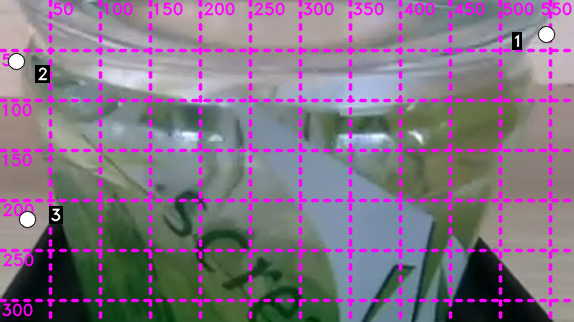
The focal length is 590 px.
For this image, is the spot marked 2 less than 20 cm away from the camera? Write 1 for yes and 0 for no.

0

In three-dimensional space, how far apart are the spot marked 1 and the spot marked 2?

37.0 cm

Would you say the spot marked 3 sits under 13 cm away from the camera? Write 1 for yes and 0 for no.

0

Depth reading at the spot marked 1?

40.1 cm

